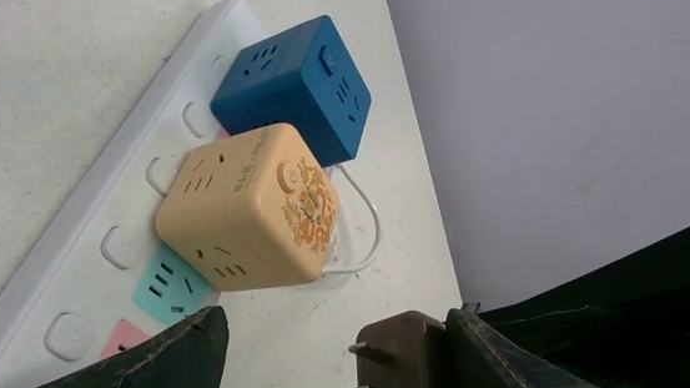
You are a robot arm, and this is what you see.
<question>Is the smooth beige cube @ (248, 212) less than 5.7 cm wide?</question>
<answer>no</answer>
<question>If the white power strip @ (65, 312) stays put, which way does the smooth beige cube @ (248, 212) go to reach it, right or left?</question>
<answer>left</answer>
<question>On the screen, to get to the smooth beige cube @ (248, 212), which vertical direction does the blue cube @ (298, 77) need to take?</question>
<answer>down</answer>
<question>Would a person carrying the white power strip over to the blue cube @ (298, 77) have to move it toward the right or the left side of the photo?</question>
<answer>right</answer>
